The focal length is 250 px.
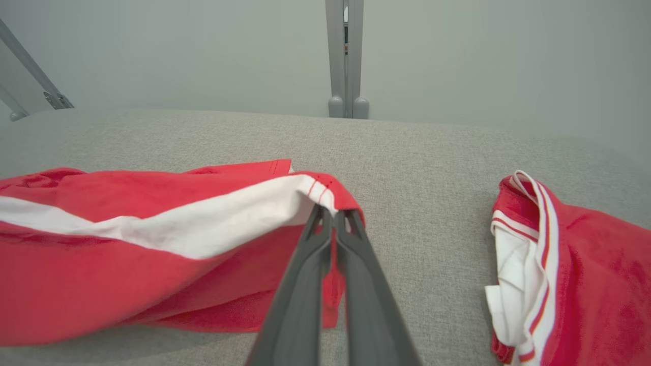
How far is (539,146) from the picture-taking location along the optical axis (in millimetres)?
287

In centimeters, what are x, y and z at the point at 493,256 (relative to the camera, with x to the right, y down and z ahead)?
(12.8, 5.7, 18.8)

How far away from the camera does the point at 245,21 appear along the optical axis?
21.19 inches

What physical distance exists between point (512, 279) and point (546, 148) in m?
0.212

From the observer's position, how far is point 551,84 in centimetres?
49.1

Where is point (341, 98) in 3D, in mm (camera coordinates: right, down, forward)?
(41, -205, 624)

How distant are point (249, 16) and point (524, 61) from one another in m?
0.564

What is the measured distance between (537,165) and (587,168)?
56 mm

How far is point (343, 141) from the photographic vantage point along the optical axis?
12.09 inches

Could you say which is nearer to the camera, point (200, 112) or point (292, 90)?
point (200, 112)

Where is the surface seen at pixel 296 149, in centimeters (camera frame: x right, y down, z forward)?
(-3.4, -3.8, 29.6)

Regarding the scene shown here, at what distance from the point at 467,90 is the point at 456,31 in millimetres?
128

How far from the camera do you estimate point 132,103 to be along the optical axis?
76.4 cm

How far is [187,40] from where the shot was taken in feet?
1.945

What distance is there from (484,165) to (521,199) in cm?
7.2

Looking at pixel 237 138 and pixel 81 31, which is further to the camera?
pixel 81 31

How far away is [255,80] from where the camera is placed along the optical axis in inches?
24.95

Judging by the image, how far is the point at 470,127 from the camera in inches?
12.66

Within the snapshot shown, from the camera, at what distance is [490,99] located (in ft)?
1.784

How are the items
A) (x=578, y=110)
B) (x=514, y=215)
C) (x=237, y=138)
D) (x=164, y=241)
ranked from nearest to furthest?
(x=164, y=241), (x=514, y=215), (x=237, y=138), (x=578, y=110)

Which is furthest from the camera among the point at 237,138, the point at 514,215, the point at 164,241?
the point at 237,138

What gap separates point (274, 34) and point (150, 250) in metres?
0.547

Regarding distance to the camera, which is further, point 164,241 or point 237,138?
point 237,138
